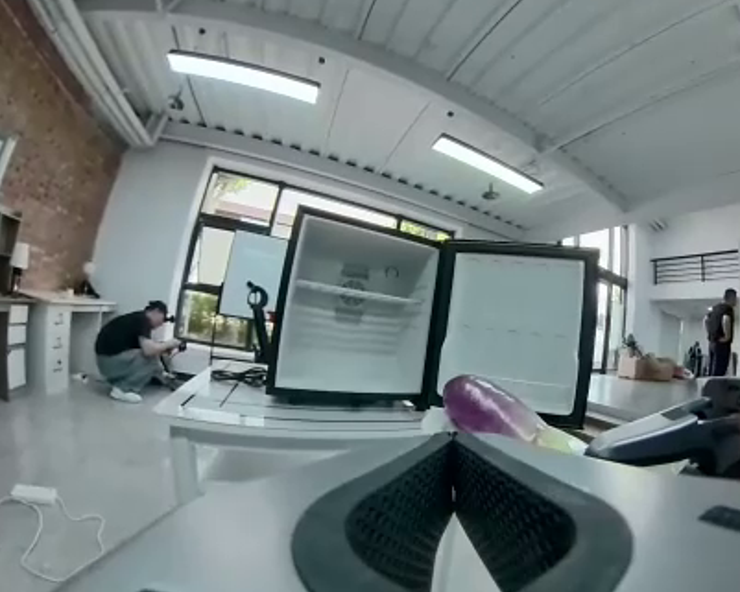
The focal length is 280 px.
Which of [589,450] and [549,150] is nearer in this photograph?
[589,450]

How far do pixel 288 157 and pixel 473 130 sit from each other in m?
2.269

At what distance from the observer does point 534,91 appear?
64.45 inches

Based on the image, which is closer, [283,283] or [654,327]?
[283,283]

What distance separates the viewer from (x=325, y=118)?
2714 millimetres

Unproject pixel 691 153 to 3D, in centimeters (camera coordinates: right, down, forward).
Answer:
(286.6, -141.5, 132.9)

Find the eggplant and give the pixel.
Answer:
(489, 410)

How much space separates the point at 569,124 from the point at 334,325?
258.4 cm

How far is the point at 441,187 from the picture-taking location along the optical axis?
141.55 inches

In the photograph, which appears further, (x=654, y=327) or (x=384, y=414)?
(x=654, y=327)

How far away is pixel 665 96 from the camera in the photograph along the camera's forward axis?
1.047m

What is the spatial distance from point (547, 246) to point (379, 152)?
3007 millimetres

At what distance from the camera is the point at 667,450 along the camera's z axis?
0.095 meters

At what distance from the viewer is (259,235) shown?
3.084m

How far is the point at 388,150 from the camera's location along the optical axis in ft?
9.991

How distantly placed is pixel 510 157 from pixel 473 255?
2.580 m

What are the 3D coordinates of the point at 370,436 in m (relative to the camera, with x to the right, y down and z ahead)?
(-0.010, 0.307, 0.584)

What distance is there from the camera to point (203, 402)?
604mm
